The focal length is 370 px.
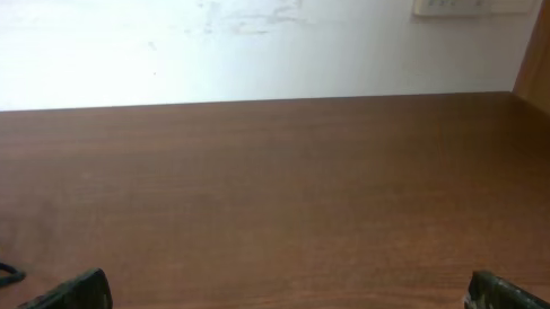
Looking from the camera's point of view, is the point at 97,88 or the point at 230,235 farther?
the point at 97,88

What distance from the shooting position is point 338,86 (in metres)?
0.652

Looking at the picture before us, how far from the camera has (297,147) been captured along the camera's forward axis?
505mm

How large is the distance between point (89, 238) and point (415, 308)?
0.297 m

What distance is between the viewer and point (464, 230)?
365 mm

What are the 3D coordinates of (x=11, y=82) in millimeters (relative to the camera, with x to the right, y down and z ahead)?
(-401, -110, 570)

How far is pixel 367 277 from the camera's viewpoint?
1.027 ft

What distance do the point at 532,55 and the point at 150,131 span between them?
27.32 inches

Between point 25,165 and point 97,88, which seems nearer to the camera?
point 25,165

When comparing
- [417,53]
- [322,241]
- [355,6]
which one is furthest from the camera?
[417,53]

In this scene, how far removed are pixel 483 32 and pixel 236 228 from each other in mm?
576

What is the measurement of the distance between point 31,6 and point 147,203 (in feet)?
1.155

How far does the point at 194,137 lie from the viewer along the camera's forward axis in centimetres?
52.5

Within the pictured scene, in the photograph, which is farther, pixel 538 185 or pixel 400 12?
pixel 400 12

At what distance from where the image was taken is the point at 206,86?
0.617 meters

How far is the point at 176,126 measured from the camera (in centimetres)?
55.2

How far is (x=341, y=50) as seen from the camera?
2.029ft

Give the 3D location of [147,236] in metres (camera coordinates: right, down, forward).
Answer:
(-0.122, 0.078, 0.355)

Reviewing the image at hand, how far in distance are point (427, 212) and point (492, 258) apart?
0.077 metres

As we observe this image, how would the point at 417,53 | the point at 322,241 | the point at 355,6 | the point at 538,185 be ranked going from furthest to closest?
the point at 417,53 > the point at 355,6 > the point at 538,185 > the point at 322,241

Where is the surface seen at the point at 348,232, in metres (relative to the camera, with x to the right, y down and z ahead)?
(0.073, 0.078, 0.362)

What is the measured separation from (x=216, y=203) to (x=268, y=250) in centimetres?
8.9

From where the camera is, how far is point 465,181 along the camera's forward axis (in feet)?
1.446
